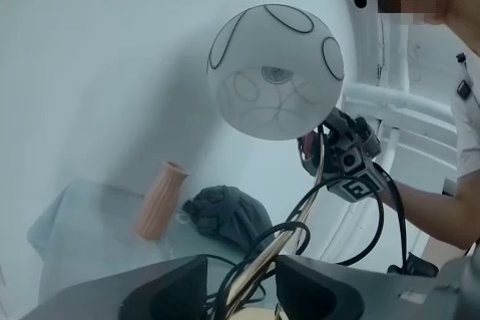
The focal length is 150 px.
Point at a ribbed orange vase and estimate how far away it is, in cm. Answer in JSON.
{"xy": [160, 201], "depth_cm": 20.6}
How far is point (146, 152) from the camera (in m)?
0.312
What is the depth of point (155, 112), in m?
0.305
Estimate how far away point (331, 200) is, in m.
1.097
